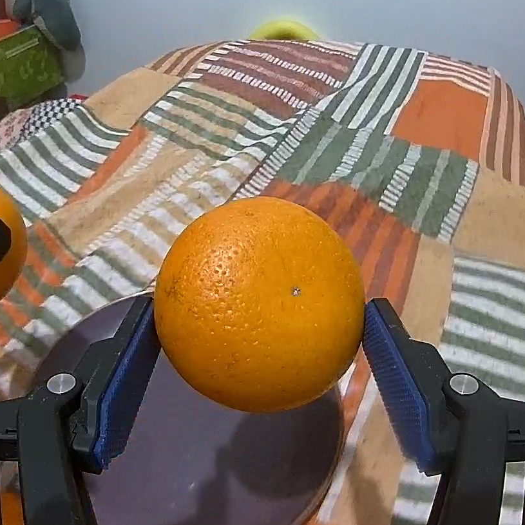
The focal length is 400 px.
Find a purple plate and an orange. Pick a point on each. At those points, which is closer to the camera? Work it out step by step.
Purple plate: pixel (207, 486), depth ≈ 17.6 cm
Orange: pixel (257, 286), depth ≈ 9.6 cm
Depths: 9.6 < 17.6
Closer: orange
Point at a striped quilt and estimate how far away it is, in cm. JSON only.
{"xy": [415, 152], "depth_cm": 42.5}
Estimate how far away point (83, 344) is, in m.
0.246
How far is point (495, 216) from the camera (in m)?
0.373
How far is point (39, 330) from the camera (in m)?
0.252
